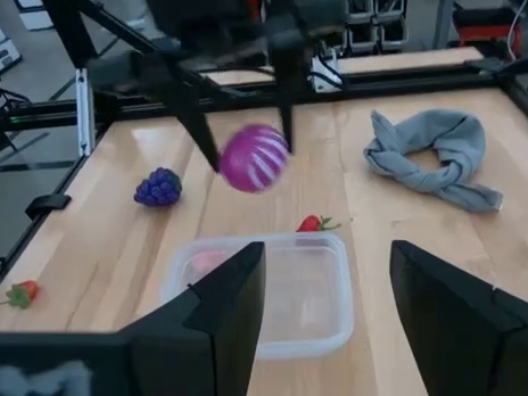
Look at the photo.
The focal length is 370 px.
Input: How far ahead of the fingertips is the small strawberry at (23, 293), measured along the gripper's pointing direction? Give it in mm.
Output: 240 millimetres along the approach axis.
Input: The small strawberry at (23, 293) — how much sideways and how much up or down to line up? Give it in mm.
Output: Move 307 millimetres to the left and 187 millimetres down.
